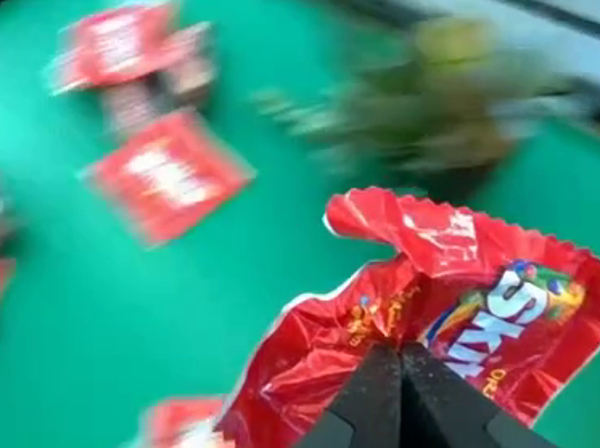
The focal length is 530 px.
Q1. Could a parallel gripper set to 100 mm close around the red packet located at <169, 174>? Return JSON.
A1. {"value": true}

